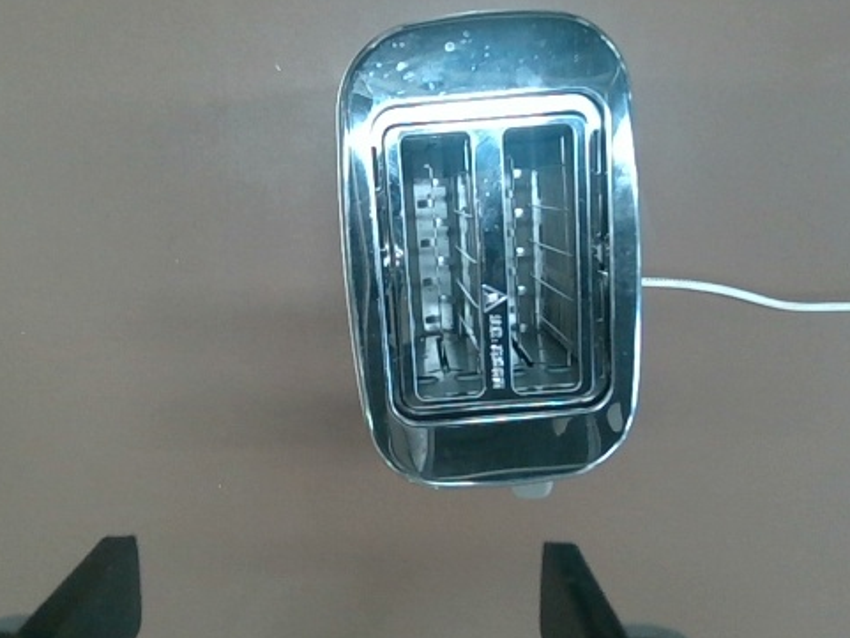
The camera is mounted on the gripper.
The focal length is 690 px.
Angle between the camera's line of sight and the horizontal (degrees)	79°
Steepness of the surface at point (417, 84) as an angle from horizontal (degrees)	6°
